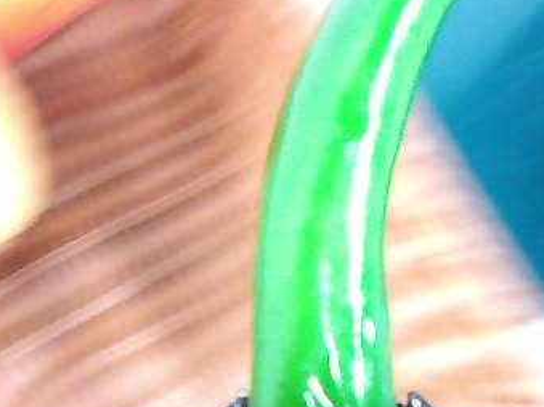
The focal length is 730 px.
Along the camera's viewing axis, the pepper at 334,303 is 11 cm out.
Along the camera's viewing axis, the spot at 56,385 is 27 cm out.
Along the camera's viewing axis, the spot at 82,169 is 29 cm out.
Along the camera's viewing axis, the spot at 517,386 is 25 cm out.
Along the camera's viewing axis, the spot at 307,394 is 11 cm out.
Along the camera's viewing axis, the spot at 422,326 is 26 cm out.
